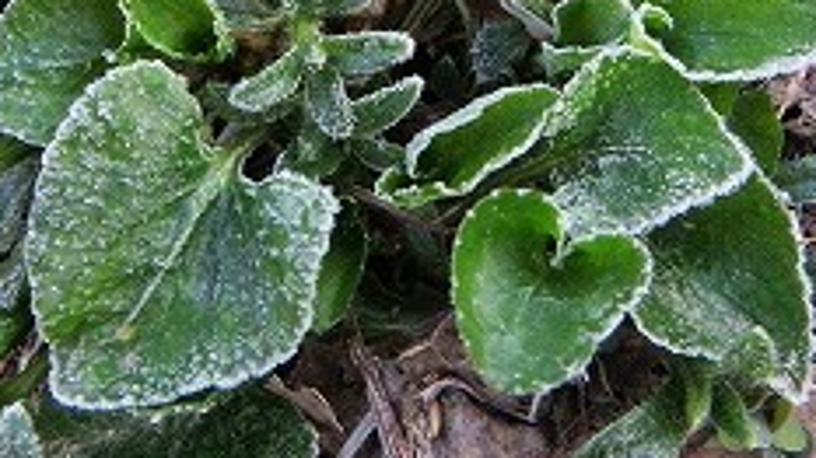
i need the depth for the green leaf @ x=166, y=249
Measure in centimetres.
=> 35.7
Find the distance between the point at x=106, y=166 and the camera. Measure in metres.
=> 0.359
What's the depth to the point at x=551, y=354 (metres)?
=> 0.348
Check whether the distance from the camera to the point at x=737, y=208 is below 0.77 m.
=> Yes.
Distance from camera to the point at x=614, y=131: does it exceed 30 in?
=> No.
